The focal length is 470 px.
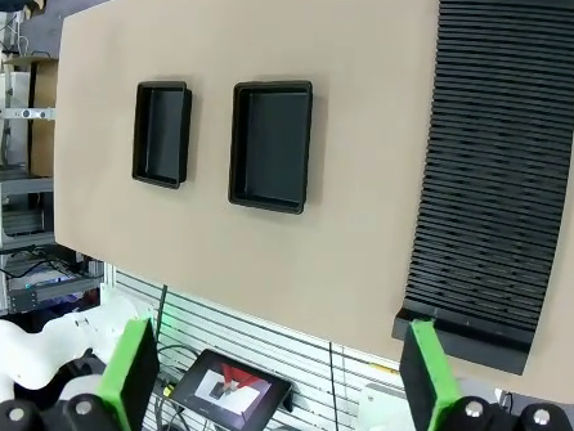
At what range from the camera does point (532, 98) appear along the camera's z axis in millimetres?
470

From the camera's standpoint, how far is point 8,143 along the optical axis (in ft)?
7.580

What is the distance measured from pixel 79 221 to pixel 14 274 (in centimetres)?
142.3

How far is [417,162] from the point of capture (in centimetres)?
58.2

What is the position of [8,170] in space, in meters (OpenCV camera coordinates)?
(-1.520, -0.239, 2.188)

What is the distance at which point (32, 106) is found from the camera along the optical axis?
84.14 inches

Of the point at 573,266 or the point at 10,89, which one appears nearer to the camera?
the point at 573,266

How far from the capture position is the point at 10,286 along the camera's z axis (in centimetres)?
195.7

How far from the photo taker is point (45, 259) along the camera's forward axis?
93.30 inches

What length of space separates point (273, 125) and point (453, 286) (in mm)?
357

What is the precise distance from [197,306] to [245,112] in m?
0.516

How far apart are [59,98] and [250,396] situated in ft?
2.820

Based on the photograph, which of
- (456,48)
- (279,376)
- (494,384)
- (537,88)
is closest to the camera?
(537,88)

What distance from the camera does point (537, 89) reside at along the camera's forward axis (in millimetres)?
463

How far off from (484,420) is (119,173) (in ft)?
3.089

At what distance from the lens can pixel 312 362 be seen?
867 millimetres

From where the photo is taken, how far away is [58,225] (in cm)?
110.9

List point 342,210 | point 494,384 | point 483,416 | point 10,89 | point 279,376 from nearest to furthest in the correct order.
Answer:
1. point 483,416
2. point 494,384
3. point 342,210
4. point 279,376
5. point 10,89

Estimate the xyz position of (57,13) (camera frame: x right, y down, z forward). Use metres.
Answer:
(-1.548, -1.363, 2.633)

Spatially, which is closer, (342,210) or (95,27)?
(342,210)

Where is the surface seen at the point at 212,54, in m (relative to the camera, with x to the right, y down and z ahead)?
(-0.127, -0.277, 0.754)

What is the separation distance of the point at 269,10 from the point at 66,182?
69.5 centimetres

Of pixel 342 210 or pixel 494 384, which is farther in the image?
pixel 342 210
